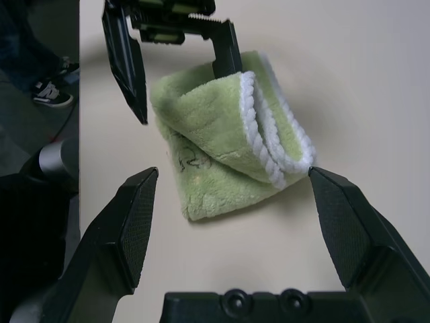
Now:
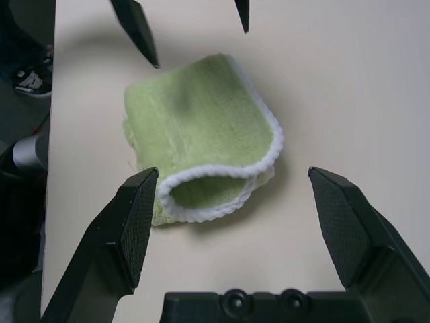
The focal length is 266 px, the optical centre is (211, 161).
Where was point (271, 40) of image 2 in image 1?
[301, 31]
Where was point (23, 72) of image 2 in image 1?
[41, 83]
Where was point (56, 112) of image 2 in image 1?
[84, 113]
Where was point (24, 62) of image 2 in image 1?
[42, 74]
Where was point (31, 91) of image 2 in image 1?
[49, 101]
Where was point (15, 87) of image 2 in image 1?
[33, 98]
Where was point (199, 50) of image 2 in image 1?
hidden
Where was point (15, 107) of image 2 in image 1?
[33, 117]
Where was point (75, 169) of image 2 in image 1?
[107, 169]
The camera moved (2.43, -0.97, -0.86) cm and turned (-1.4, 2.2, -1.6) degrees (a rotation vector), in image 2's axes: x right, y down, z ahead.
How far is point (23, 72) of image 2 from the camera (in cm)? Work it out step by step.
Match in image 1: (41, 83)
Lens distortion: small
With the camera's turn undone = (41, 83) rotated by (1.4, -2.2, 1.6) degrees = (27, 69)
Parallax in x = 27 - 23 = 4 px, too small to triangulate
Depth ≈ 114.3 cm
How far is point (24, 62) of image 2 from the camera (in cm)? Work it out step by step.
Match in image 1: (42, 74)
Lens distortion: small
With the camera's turn undone = (42, 74) rotated by (1.4, -2.2, 1.6) degrees = (28, 59)
Parallax in x = 28 - 24 = 4 px, too small to triangulate
Depth ≈ 113.3 cm
